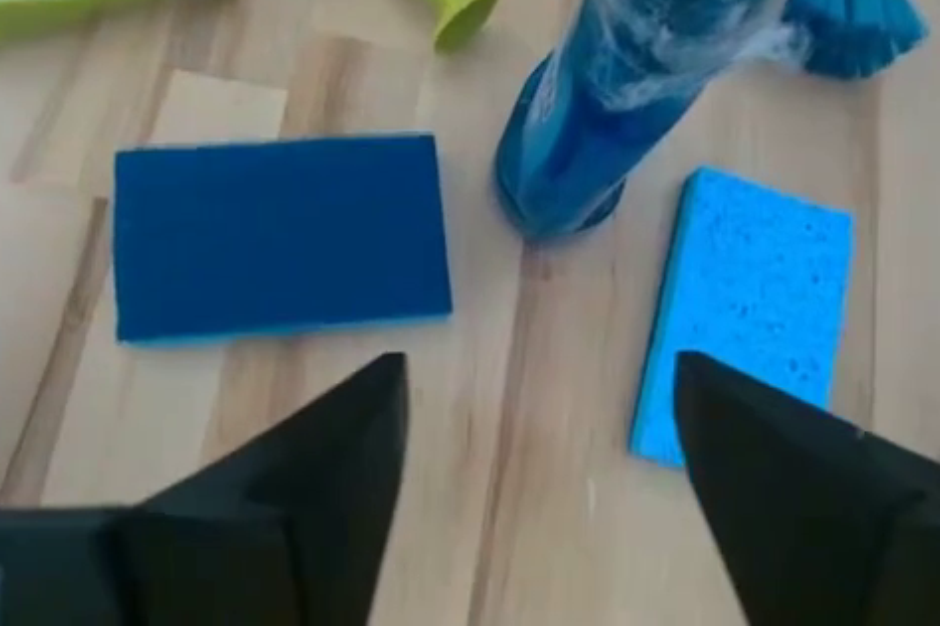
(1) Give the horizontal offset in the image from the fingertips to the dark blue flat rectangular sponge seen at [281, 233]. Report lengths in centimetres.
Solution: left 7.8
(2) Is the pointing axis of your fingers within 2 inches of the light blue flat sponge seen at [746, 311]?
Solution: no
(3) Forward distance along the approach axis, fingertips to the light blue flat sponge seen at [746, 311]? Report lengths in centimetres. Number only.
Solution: 10.7
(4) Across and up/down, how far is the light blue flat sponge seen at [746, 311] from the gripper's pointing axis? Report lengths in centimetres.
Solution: right 7.8 and down 3.2
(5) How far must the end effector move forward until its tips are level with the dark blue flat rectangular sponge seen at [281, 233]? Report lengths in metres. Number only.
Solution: 0.105
